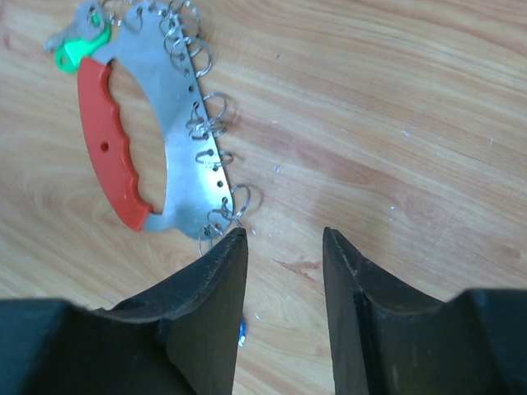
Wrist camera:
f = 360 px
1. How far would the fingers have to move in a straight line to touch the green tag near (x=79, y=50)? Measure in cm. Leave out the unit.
19.1
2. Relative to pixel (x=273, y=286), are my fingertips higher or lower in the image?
higher
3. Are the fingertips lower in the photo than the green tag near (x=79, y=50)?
yes
